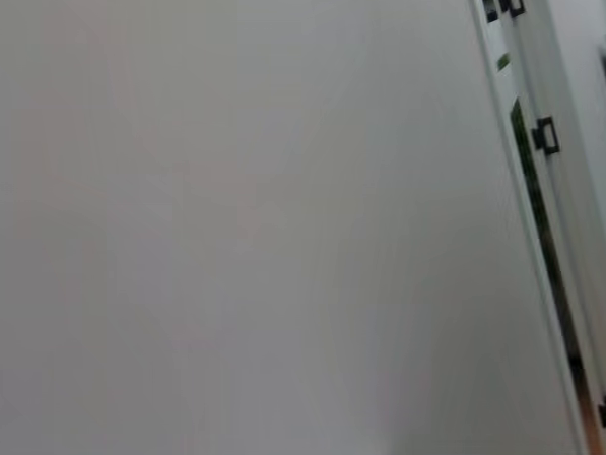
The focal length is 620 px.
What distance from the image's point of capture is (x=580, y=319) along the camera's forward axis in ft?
5.756

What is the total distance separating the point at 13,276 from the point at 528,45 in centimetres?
189.1

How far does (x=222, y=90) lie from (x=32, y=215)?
24.2cm

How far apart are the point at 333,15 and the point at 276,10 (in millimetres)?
128

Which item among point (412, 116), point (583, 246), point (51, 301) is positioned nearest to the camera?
point (51, 301)

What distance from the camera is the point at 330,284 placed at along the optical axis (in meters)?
0.685

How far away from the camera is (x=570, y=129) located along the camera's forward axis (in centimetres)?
188.3

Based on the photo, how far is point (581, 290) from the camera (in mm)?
1806

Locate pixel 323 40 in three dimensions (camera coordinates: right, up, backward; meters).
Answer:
(0.025, 0.232, -0.766)

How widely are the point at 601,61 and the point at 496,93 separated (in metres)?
1.010

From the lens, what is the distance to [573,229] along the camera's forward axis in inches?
73.38

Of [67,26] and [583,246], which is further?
[583,246]

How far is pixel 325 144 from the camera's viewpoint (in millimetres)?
728

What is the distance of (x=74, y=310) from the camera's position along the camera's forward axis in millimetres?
428

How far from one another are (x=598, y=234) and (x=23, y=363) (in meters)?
1.753

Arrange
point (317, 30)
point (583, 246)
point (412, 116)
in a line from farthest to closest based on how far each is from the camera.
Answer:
1. point (583, 246)
2. point (412, 116)
3. point (317, 30)

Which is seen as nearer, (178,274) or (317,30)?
(178,274)

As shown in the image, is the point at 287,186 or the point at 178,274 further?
the point at 287,186

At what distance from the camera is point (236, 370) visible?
546 mm

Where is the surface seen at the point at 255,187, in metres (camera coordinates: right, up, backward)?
(-0.047, 0.040, -0.611)

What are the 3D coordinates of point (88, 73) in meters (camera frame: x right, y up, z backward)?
(-0.163, 0.117, -0.471)

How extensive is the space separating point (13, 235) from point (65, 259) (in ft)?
0.127

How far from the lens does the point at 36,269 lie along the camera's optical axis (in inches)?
16.16
